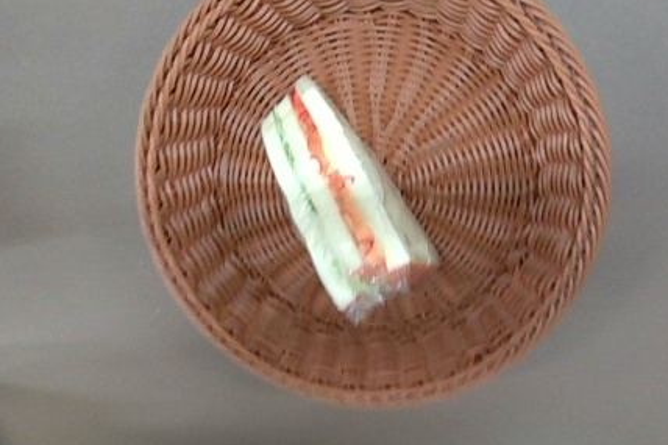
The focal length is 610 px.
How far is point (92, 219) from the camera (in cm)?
44.0
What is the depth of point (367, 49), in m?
0.384
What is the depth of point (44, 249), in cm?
45.0
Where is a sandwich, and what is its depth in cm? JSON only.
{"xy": [341, 205], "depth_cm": 33.0}
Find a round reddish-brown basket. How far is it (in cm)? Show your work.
Position in the image: (512, 135)
Edges: (182, 24), (563, 310)
Span in pixels = sqrt((563 - 182)^2 + (310 - 24)^2) = 476 px
Real span ≈ 28.7 cm
Depth = focal length * real span / span in pixels = 610 * 28.7 / 476 = 36.8 cm
